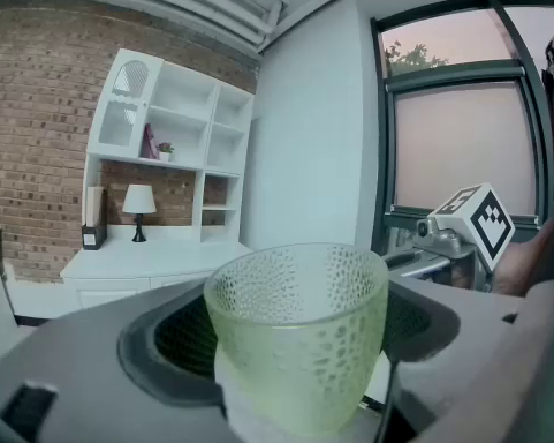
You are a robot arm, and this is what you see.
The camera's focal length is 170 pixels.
between the surface at <340, 318> and the surface at <235, 89> which is further from camera
Use a full sentence.
Between the surface at <340, 318> and the surface at <235, 89>, the object deeper in the scene is the surface at <235, 89>.
Which is closer: the surface at <260, 328>, the surface at <237, 54>? Use a full sentence.
Between the surface at <260, 328> and the surface at <237, 54>, the one closer to the camera is the surface at <260, 328>.
Need the closer of the surface at <203, 128> and the surface at <362, 83> to the camera. Use a full sentence.
Comparing the surface at <203, 128> and the surface at <362, 83>, the smaller distance from the camera belongs to the surface at <362, 83>.
Can you tell if the surface at <312, 207> is more than 50in away from the camera? Write 1 for yes and 0 for no.
0
Work out how far the surface at <340, 318> is from the surface at <203, 128>. [inches] Use a full sentence.
The distance separating the surface at <340, 318> and the surface at <203, 128> is roughly 52.9in.
